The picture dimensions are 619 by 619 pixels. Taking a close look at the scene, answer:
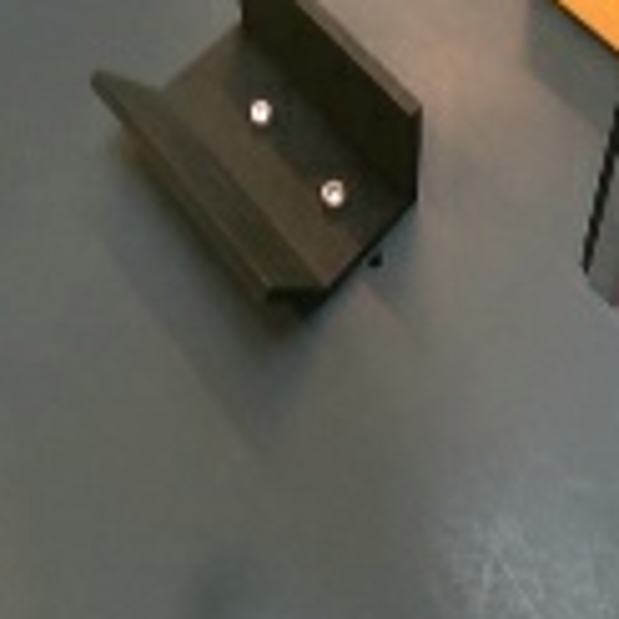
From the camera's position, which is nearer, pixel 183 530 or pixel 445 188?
pixel 183 530

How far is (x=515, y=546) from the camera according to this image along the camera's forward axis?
11.51 inches

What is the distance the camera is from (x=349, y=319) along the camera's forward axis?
33.6 centimetres

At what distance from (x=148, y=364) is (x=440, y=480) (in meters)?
0.126

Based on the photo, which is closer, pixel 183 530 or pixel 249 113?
pixel 183 530

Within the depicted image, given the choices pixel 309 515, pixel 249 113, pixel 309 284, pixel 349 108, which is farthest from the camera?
pixel 249 113

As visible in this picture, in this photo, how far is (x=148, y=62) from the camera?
40.3cm

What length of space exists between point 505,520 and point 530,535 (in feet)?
0.033

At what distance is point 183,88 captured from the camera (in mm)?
387

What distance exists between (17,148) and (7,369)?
0.090 meters

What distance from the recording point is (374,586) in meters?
0.293

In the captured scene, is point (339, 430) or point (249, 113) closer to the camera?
point (339, 430)

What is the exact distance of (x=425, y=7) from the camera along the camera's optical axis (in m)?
0.399

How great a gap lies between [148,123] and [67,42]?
9.6 cm

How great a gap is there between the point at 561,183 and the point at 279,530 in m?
0.172

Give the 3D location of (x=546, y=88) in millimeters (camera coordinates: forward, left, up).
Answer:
(372, -116, 82)

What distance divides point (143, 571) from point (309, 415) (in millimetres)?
76

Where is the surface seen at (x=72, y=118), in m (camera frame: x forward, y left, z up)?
(0.394, 0.114, 0.071)

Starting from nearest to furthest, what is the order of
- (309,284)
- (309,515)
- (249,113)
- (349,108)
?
(309,515) < (309,284) < (349,108) < (249,113)

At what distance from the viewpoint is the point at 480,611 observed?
0.285m

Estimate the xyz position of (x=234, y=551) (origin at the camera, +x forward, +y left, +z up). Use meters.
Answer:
(0.304, 0.027, -0.068)

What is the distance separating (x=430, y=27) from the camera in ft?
1.293

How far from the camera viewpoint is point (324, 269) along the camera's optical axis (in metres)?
0.340
